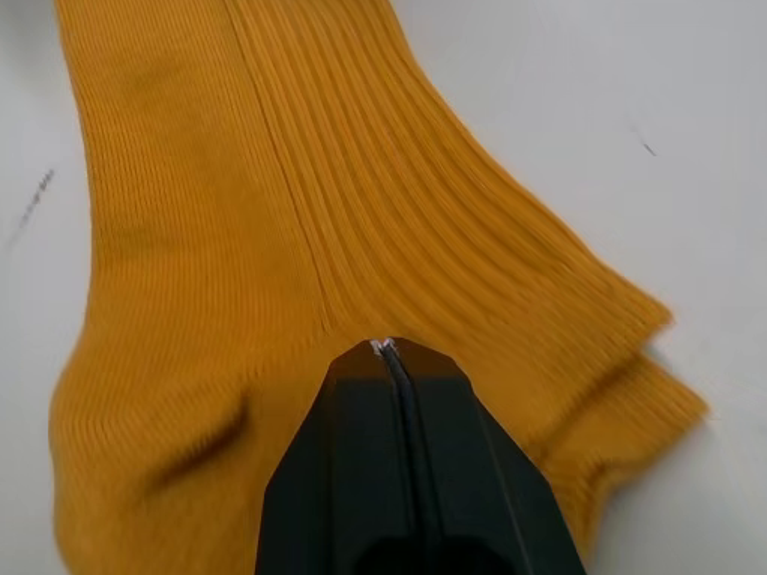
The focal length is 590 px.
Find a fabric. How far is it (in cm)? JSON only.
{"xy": [297, 206], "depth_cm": 11.8}
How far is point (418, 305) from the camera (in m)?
0.105
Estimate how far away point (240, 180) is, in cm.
12.2
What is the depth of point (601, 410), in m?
0.089
